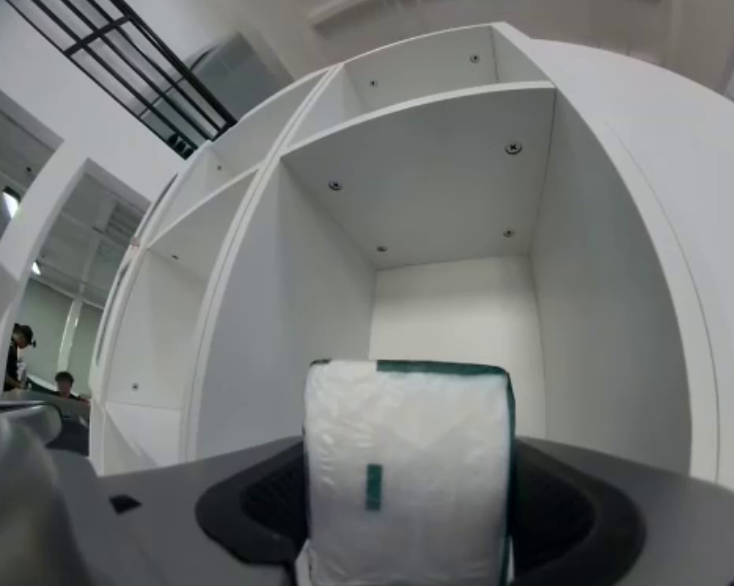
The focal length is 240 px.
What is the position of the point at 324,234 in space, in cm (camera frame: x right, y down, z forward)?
(-5.2, -7.1, 29.3)

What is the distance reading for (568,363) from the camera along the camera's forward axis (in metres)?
0.158

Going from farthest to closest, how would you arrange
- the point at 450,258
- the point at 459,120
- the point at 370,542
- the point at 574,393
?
the point at 450,258 → the point at 459,120 → the point at 574,393 → the point at 370,542

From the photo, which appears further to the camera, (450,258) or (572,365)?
(450,258)

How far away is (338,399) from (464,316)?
0.940 ft

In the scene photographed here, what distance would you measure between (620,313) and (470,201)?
199mm

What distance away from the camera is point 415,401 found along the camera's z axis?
0.067 metres

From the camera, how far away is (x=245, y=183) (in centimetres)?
27.0

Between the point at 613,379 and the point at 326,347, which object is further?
the point at 326,347

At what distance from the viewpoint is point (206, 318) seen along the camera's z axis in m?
0.172

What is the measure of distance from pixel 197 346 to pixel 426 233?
11.07 inches

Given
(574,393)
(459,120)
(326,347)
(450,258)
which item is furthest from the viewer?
(450,258)

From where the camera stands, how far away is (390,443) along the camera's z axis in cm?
6.3

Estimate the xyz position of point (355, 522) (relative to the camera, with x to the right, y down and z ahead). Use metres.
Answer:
(-0.007, 0.072, 0.056)

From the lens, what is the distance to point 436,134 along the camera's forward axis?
186 mm

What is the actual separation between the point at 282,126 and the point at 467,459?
0.652 metres

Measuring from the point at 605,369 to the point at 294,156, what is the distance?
313mm

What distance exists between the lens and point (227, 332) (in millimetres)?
171

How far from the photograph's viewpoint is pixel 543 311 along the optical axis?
244mm

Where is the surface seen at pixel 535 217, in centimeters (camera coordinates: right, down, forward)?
(19.7, -9.7, 23.9)

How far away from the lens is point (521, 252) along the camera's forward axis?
11.90 inches

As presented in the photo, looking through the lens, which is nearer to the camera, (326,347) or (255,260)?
(255,260)

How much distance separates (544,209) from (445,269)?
0.574 ft
